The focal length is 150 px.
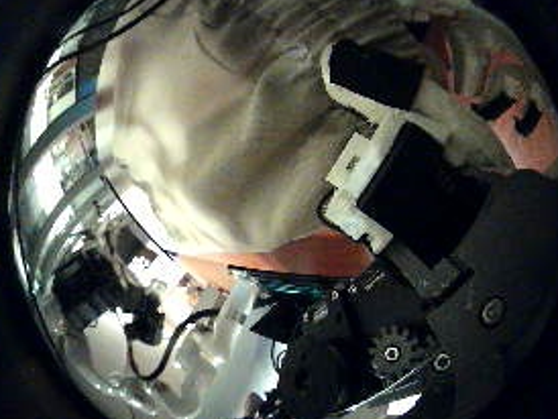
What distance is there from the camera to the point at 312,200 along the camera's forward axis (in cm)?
10.9

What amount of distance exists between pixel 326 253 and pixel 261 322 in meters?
0.537

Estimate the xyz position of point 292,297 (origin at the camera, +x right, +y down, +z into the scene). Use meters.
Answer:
(0.045, 0.332, 0.529)

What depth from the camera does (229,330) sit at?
41.5 cm

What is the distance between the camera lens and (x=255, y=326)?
1.646ft

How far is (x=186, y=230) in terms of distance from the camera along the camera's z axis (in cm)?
24.0

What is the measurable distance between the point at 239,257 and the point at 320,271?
164 millimetres

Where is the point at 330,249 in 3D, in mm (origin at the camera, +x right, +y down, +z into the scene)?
(61, 48, 173)

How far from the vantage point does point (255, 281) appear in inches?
20.46

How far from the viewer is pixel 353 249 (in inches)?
6.22

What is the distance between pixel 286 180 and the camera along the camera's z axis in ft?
0.339

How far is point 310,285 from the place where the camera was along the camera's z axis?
1.309 ft

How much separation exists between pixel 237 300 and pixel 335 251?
0.459 m

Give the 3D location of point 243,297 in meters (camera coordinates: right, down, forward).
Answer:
(-0.127, 0.308, 0.489)

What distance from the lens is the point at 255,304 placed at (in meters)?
0.541
